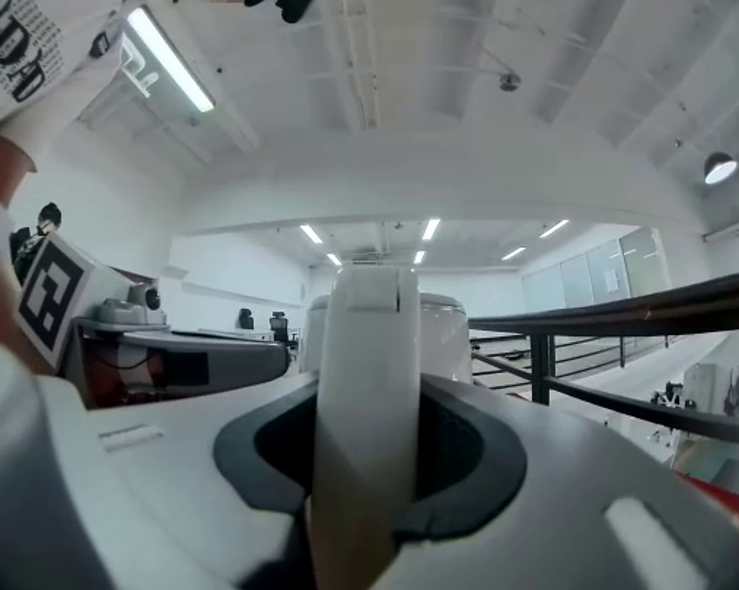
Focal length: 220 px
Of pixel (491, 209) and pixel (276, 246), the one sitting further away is pixel (276, 246).
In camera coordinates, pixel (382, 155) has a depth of 2.25 meters.
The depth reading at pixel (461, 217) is 2.32 meters.
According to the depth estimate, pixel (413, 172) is 2.20 meters from the camera.
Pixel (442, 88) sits 1.75 meters from the camera.
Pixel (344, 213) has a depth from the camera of 2.26 meters.
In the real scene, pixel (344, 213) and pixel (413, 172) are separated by 0.92 meters, point to point.
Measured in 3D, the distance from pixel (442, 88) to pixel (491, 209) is 1.55 meters.
